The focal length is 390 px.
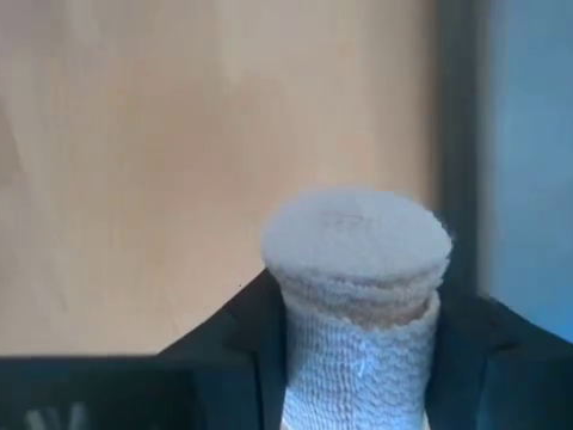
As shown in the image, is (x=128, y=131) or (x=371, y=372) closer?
(x=371, y=372)

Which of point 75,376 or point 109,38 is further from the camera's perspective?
point 109,38

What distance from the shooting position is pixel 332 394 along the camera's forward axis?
78 millimetres

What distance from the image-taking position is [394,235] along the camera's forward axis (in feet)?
0.273

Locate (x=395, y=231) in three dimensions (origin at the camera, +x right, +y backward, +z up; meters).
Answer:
(0.024, -0.085, -0.004)

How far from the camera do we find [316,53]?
0.168 m

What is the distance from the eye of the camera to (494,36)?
0.178 m

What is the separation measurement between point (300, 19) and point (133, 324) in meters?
0.159

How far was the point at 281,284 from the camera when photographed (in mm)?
80

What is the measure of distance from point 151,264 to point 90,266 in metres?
0.026

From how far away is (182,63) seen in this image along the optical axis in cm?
16.1

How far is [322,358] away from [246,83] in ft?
0.416

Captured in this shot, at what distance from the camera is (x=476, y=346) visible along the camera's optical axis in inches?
2.40

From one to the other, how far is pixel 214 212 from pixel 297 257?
10.8 cm

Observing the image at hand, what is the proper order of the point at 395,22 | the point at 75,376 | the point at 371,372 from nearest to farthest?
the point at 75,376, the point at 371,372, the point at 395,22

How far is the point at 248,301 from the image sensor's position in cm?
7.5

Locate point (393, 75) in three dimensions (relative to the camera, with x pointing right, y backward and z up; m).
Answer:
(0.050, -0.176, 0.065)
